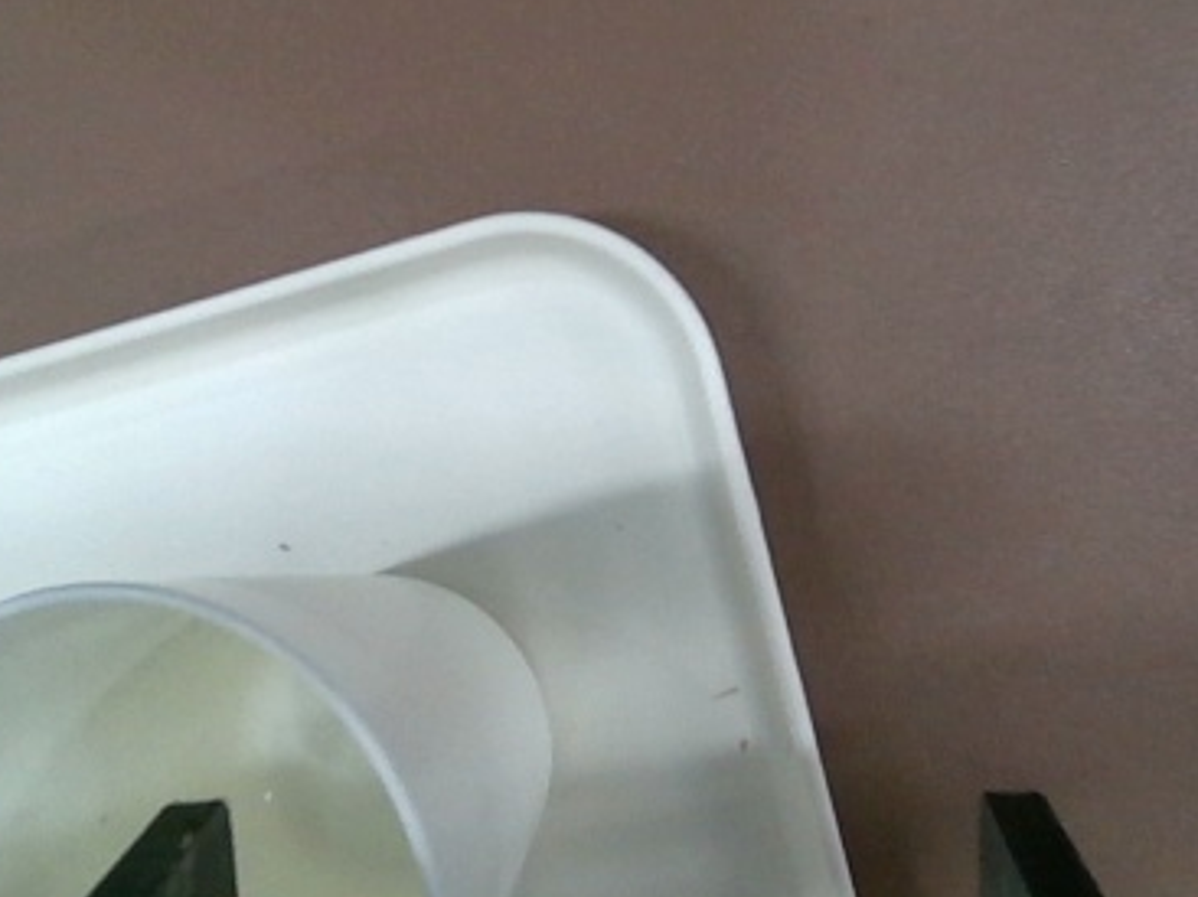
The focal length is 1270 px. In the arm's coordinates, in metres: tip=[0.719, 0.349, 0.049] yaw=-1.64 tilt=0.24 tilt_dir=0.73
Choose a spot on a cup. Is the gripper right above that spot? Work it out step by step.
Cup: pixel (360, 712)
Going straight down, the gripper lands at: (670, 733)
Gap right in the picture ≈ -0.021 m
Gap up in the picture ≈ 0.020 m
Picture right, in the arm's axes = (cos(yaw), sin(yaw)) = (cos(-1.64), sin(-1.64)) = (-0.069, -0.998)
Picture up, in the arm's axes = (-sin(yaw), cos(yaw)) = (0.998, -0.069)
Move = gap right * picture right + gap up * picture up = -0.021 * (-0.069, -0.998) + 0.020 * (0.998, -0.069) = (0.021, 0.020) m
Goal = tip + move = (0.719, 0.349) + (0.021, 0.020) = (0.740, 0.369) m
Distance to move = sqrt(0.021^2 + 0.020^2) = 0.029 m
Lined up (within 0.02 m)? 0.029 >= 0.02, so no
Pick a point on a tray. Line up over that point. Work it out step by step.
Tray: pixel (481, 409)
Going straight down, the gripper lands at: (670, 733)
Gap right in the picture ≈ -0.033 m
Gap up in the picture ≈ 0.054 m
Picture right, in the arm's axes = (cos(yaw), sin(yaw)) = (cos(-1.64), sin(-1.64)) = (-0.069, -0.998)
Picture up, in the arm's axes = (-sin(yaw), cos(yaw)) = (0.998, -0.069)
Move = gap right * picture right + gap up * picture up = -0.033 * (-0.069, -0.998) + 0.054 * (0.998, -0.069) = (0.056, 0.029) m
Goal = tip + move = (0.719, 0.349) + (0.056, 0.029) = (0.775, 0.378) m
Distance to move = sqrt(0.056^2 + 0.029^2) = 0.063 m
Lined up already (within 0.02 m)? 0.063 >= 0.02, so no
